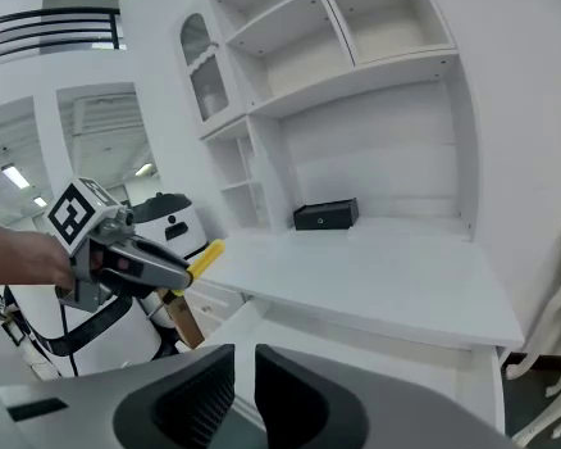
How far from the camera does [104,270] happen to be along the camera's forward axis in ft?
0.549

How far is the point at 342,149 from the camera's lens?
80.0 centimetres

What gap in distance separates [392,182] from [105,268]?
34.90 inches

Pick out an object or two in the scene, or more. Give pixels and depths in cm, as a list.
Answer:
- yellow handle (197, 261): 21.7 cm

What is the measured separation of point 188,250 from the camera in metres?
1.143

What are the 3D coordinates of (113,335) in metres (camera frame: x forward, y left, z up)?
(0.621, 0.794, -0.513)

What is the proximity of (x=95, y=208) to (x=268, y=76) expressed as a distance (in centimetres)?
97.5

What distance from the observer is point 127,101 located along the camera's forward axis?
1905 mm

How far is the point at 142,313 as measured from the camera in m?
0.858

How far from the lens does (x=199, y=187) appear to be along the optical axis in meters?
1.380

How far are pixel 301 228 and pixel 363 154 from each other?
0.392m

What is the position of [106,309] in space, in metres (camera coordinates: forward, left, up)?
(0.635, 0.814, -0.381)

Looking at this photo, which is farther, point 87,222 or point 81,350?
point 81,350

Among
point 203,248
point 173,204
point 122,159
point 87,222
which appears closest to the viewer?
point 87,222

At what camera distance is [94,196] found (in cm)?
15.7

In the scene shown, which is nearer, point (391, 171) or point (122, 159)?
point (391, 171)

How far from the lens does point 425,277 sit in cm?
37.9

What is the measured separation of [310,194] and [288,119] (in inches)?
14.07
